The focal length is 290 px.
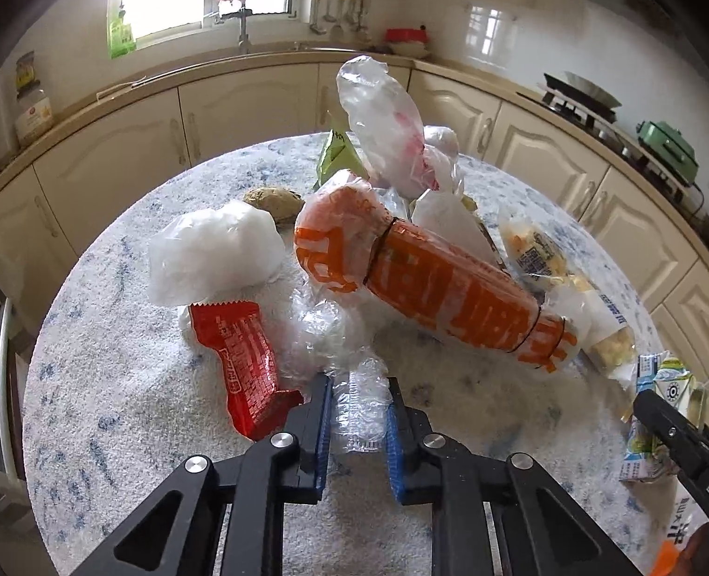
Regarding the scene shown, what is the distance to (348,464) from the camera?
0.105 metres

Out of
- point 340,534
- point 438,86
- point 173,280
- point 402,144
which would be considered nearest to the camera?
point 340,534

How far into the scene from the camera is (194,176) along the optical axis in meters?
0.246

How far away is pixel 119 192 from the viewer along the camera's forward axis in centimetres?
58.8

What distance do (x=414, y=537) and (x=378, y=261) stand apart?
0.116m

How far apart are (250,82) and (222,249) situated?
0.819 m

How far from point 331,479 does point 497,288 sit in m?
0.104

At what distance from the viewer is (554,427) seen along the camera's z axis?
0.139m

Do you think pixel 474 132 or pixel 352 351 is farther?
pixel 474 132

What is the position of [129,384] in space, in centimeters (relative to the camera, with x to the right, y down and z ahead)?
(-11.9, 4.8, 11.2)

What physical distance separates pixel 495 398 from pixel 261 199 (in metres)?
0.186

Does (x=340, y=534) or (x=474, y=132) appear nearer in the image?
(x=340, y=534)

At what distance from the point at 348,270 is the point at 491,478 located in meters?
0.087

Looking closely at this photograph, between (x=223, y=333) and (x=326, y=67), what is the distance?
3.193 ft

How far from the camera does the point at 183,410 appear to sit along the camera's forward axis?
11.0 centimetres

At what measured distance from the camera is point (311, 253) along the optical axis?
11.0 centimetres

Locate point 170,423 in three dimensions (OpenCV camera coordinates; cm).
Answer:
(-8.7, 6.1, 10.5)

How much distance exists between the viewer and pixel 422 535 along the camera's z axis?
8.5 cm

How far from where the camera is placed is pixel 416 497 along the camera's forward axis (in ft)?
0.196

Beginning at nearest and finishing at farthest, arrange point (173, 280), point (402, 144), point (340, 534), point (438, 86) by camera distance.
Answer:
point (340, 534) < point (173, 280) < point (402, 144) < point (438, 86)

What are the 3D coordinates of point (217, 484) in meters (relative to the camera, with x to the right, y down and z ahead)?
(-0.037, 0.052, 0.058)

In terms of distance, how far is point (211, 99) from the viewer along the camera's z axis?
24.10 inches
